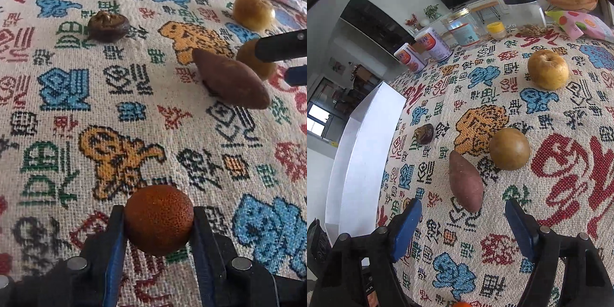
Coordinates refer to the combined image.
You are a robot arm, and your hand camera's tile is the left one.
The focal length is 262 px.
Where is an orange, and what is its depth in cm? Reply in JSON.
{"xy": [158, 219], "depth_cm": 10.3}
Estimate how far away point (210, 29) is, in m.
0.323
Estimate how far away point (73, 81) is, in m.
0.211
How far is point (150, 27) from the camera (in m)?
0.288
